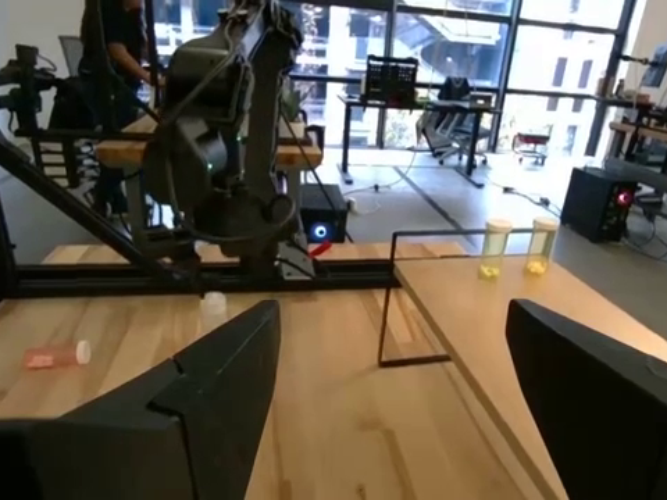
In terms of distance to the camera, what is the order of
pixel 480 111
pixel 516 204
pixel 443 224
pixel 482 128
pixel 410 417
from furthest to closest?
pixel 482 128 > pixel 480 111 > pixel 516 204 > pixel 443 224 > pixel 410 417

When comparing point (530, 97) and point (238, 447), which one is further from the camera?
point (530, 97)

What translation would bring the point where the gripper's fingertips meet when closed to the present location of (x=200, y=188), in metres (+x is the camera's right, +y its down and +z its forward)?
(-0.136, -0.073, 0.304)

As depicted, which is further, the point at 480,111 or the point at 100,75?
the point at 480,111

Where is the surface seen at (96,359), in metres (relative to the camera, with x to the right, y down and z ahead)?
(-0.278, 0.129, 0.550)

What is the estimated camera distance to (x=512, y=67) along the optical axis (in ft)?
15.302

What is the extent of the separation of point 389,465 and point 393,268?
0.647 feet

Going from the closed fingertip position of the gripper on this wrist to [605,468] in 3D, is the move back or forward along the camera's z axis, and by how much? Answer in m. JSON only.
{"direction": "back", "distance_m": 0.037}

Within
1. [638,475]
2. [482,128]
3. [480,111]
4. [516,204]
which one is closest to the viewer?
[638,475]

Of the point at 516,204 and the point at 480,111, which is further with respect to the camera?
the point at 480,111

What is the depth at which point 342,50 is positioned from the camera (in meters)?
4.500

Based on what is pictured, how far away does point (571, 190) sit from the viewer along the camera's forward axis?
3.327 metres

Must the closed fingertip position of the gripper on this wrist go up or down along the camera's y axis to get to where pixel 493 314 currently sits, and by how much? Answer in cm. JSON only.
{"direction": "down", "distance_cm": 4.2}

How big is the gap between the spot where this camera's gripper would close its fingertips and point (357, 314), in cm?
56.3

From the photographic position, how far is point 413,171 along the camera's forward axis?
4.578 metres

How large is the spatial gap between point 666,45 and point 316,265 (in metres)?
4.106

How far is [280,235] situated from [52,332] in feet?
1.073

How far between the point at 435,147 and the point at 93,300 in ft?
15.055

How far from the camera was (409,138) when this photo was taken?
4881 millimetres

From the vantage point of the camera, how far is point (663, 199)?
11.039ft

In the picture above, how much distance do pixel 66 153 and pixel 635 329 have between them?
173.6cm

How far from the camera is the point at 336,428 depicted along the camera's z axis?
1.521 feet

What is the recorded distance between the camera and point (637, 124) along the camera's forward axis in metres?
3.210

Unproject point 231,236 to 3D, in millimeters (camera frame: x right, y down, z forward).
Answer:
(-103, -14, 469)

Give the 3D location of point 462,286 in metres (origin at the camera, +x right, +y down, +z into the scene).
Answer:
(0.131, 0.037, 0.451)

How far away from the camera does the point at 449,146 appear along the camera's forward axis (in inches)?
189.53

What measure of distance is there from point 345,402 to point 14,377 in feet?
1.199
